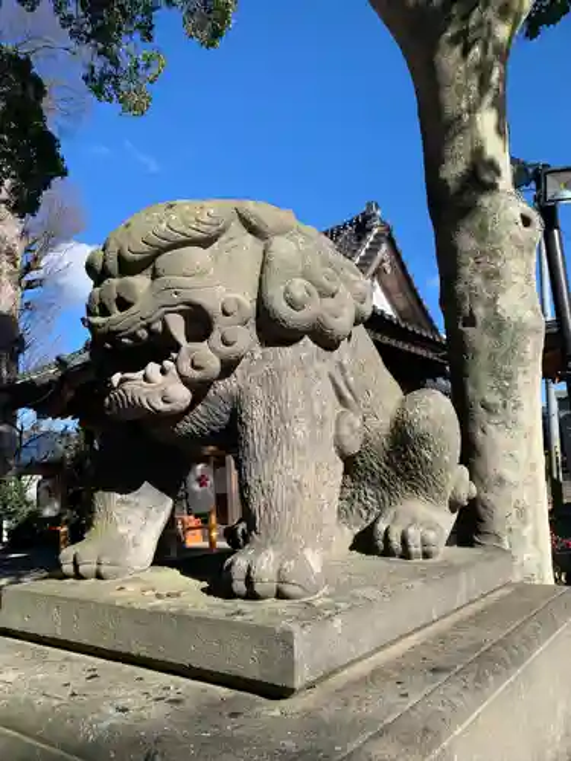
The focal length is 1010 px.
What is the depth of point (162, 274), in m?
2.20
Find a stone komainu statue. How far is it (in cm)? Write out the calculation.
Location: (256, 396)
Edge pixels: (116, 232), (405, 557)
Size in the image = sqrt((405 - 116)**2 + (557 - 232)**2) = 435 px
Real size ~ 97.0 cm
Depth = focal length * real size / size in the image = 1010 * 97.0 / 435 = 225.2 cm
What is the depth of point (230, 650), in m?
1.86
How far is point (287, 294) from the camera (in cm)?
223.5
